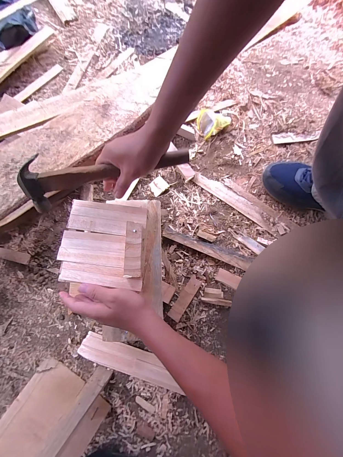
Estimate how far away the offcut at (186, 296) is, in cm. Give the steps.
Edges: (196, 278), (171, 319)
Physical size across the line of sight ≈ 11.7 cm
Size in pixels = √((196 - 171)² + (319 - 278)²) = 48 px
Focal length ≈ 200 px
Distance = focal length · physical size / size in pixels = 200 · 11.7 / 48 = 48.8 cm
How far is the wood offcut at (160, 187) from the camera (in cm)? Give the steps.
Edges: (151, 192), (165, 180)
Physical size across the line of sight ≈ 4.9 cm
Size in pixels = √((165 - 151)² + (192 - 180)²) = 18 px
Distance = focal length · physical size / size in pixels = 200 · 4.9 / 18 = 54.4 cm
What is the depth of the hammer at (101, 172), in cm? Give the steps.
Edges: (33, 204), (188, 150)
Physical size across the line of sight ≈ 28.1 cm
Size in pixels = √((188 - 33)² + (204 - 150)²) = 164 px
Distance = focal length · physical size / size in pixels = 200 · 28.1 / 164 = 34.3 cm
